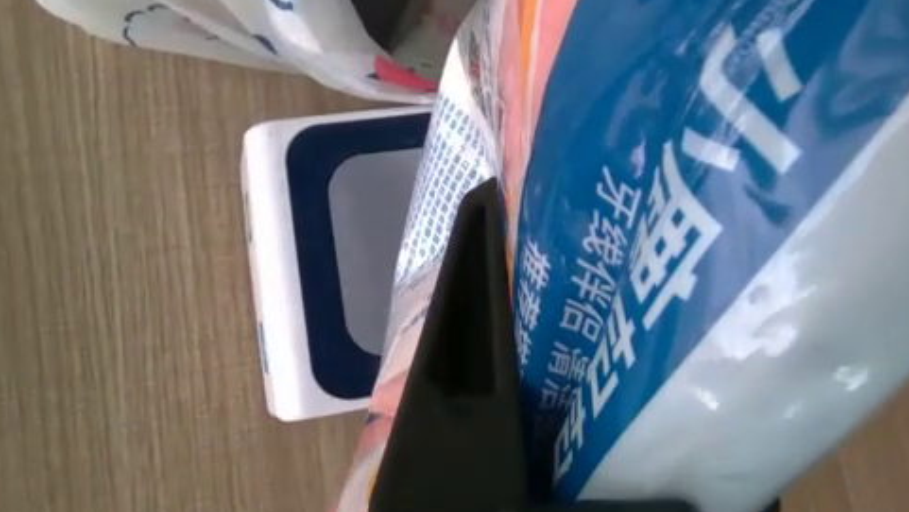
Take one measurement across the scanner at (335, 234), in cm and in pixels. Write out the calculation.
Physical size ≈ 9.4 cm
Edges: (335, 114), (335, 414)
Size in pixels = 414 − 114 = 300 px
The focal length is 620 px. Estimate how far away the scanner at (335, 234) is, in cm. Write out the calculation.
Depth = focal length × physical size / size in pixels = 620 × 9.4 / 300 = 19.4 cm
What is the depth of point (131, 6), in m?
0.220
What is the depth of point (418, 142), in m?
0.201
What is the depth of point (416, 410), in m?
0.079
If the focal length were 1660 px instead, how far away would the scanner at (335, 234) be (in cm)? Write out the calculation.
Depth = focal length × physical size / size in pixels = 1660 × 9.4 / 300 = 52.0 cm
